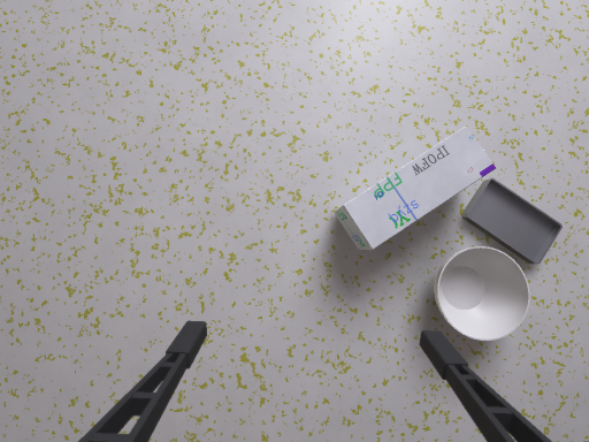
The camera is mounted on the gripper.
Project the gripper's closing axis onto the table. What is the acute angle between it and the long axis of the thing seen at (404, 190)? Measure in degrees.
Approx. 35°
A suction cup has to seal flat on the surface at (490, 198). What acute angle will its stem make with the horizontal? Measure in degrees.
Approx. 90°
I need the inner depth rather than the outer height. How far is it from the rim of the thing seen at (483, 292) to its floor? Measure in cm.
Approx. 3 centimeters
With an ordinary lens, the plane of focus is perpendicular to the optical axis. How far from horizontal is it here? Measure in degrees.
Approx. 5°
